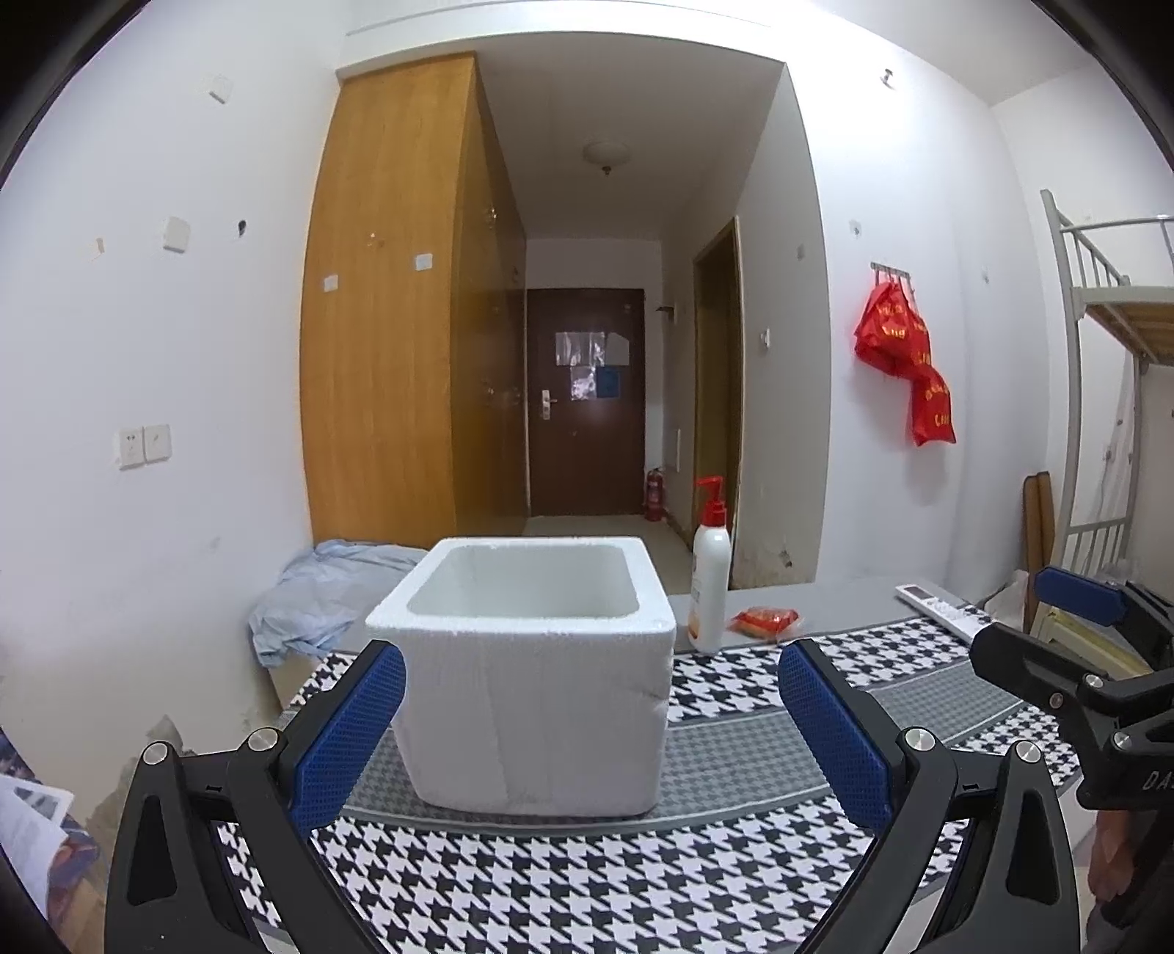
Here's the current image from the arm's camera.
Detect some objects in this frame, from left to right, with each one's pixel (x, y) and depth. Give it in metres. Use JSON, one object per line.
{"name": "light blue cloth", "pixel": [334, 584], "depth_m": 1.212}
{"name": "wooden wardrobe", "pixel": [412, 403], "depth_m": 1.367}
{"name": "white styrofoam box", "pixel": [539, 669], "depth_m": 0.233}
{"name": "brown door", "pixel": [587, 451], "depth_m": 3.924}
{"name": "white ceiling lamp", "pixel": [607, 155], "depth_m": 2.005}
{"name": "red fire extinguisher", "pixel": [654, 511], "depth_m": 3.840}
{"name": "brown door", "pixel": [719, 343], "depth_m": 2.672}
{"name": "red snack packet", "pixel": [770, 624], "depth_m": 0.503}
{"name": "red plastic bag", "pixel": [891, 337], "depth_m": 1.159}
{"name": "red plastic bag", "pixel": [931, 402], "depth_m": 1.247}
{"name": "white remote control", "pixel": [965, 622], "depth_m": 0.441}

